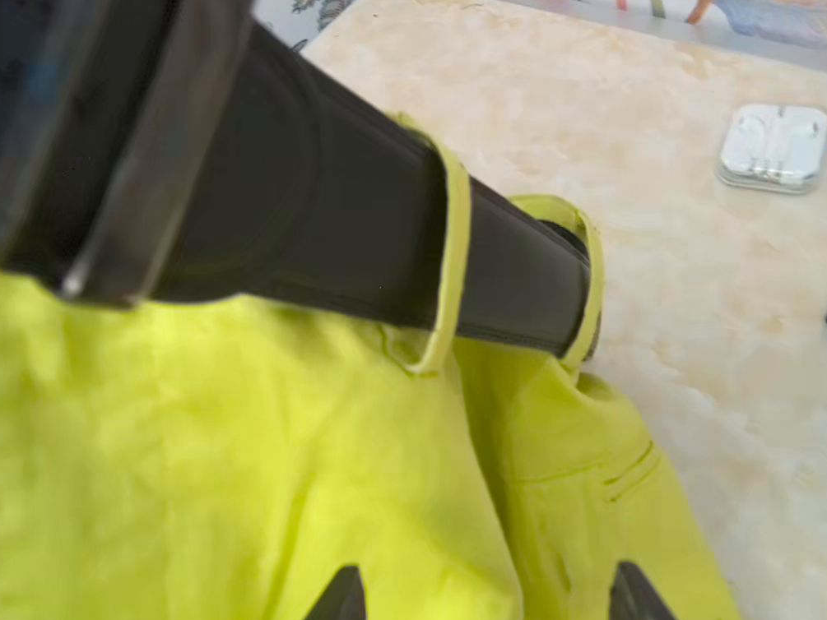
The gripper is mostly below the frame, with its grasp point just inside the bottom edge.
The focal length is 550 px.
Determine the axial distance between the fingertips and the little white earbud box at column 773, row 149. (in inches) Around 11.4 in forward.
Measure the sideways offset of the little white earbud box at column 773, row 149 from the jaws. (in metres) Best guess: 0.180 m right.
